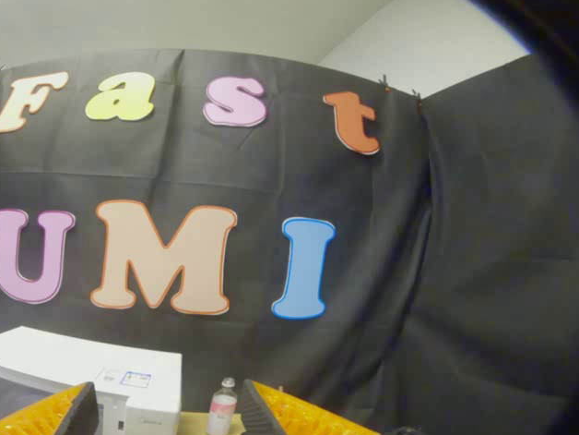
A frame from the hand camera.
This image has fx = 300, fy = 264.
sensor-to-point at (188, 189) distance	76.7 cm
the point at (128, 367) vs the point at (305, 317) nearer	the point at (128, 367)
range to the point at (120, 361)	43.5 cm
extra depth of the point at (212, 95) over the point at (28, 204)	27.2 cm
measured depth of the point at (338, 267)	86.5 cm
